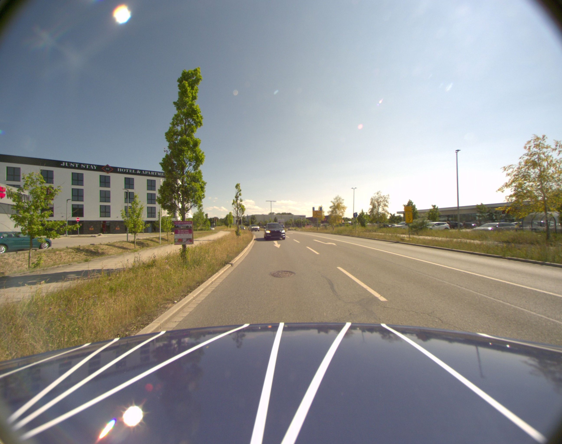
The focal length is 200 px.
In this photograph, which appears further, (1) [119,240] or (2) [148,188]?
(2) [148,188]

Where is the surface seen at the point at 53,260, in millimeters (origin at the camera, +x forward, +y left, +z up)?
(13300, 15383, -2439)

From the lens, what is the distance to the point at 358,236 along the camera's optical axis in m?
21.3

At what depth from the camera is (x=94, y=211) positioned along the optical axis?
40.8 metres

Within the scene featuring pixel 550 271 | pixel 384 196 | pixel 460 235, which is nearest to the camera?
pixel 550 271

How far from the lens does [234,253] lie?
9.77 meters

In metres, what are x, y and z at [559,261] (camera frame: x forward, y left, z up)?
(6.89, -9.69, -1.29)

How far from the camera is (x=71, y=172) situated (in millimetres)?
39181

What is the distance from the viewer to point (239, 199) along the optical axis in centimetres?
1984

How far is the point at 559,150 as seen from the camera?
40.7 ft

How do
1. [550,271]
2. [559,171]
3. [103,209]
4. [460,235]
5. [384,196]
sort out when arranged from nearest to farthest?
[550,271], [559,171], [460,235], [384,196], [103,209]

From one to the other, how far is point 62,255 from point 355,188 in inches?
1941

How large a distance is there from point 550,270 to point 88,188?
2359 inches

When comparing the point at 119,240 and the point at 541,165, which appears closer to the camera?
the point at 541,165

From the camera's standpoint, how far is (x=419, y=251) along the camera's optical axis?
36.0ft

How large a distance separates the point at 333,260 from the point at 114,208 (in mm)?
51334

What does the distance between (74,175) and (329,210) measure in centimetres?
5336

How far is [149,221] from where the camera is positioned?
150ft

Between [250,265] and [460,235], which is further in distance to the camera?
[460,235]

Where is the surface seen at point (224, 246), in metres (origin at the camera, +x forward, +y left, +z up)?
(13.69, 4.00, -1.54)

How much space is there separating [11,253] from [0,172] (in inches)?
1535

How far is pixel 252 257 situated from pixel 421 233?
19639 mm

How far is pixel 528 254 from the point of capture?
25.0ft
